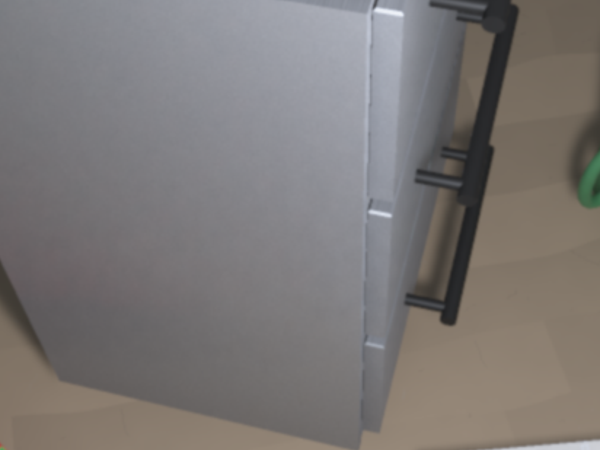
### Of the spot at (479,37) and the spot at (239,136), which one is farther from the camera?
The spot at (479,37)

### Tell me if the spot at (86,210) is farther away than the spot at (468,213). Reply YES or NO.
NO

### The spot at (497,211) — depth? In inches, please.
Roughly 36.1 inches

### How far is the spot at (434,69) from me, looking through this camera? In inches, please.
Roughly 25.8 inches

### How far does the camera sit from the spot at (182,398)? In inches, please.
Roughly 32.3 inches

